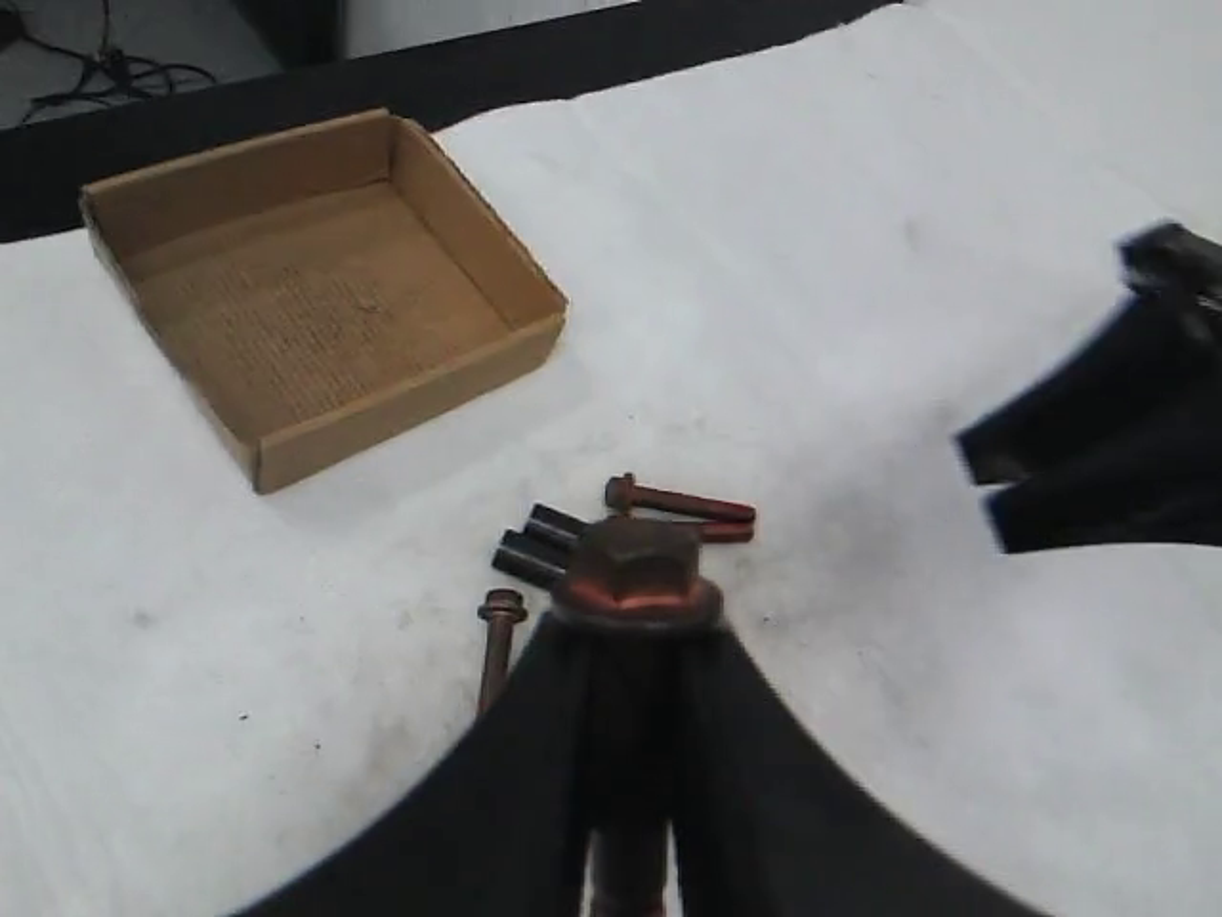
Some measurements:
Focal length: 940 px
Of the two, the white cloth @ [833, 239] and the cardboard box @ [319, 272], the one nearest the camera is the cardboard box.
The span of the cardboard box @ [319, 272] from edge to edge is one hundred sixty-three millimetres.
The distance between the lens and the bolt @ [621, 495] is four hundred twenty-eight millimetres.
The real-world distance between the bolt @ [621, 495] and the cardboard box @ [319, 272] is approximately one hundred eighty-seven millimetres.
